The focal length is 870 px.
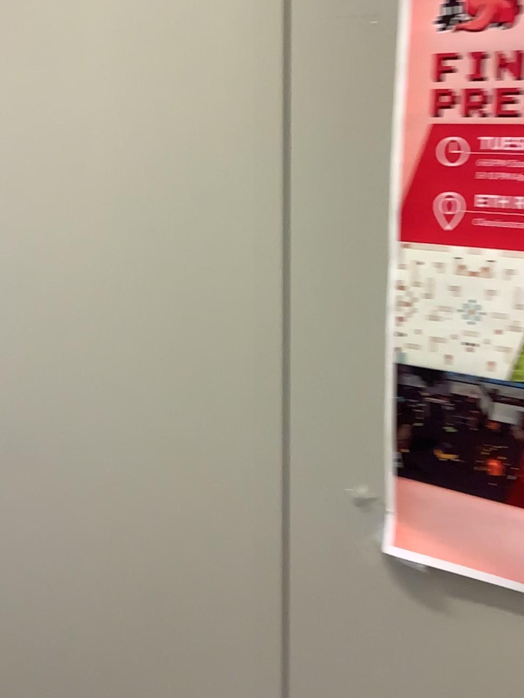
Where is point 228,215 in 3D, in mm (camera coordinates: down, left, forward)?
(-100, 25, 649)

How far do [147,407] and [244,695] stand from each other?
0.83 ft

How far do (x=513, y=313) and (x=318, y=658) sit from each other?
0.33 meters

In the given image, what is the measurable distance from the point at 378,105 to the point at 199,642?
0.48m

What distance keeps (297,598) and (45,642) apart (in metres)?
0.31

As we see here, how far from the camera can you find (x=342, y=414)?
0.63 metres

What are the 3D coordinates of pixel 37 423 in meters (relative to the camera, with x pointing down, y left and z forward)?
(0.07, 0.21, 0.81)

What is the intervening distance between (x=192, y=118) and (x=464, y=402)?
0.29 metres

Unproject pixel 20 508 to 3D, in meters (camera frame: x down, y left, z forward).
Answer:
(0.15, 0.23, 0.85)

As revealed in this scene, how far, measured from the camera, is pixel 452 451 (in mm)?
588

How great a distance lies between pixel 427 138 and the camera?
544 mm

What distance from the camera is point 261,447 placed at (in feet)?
2.23

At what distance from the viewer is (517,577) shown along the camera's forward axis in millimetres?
586

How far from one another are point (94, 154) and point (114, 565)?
1.19 feet

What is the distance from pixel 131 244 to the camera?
2.30 ft

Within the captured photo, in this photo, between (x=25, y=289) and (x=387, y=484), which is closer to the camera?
(x=387, y=484)

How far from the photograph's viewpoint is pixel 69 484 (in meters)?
0.81

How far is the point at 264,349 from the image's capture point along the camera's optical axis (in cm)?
66

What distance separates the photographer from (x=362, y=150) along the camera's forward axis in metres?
0.57
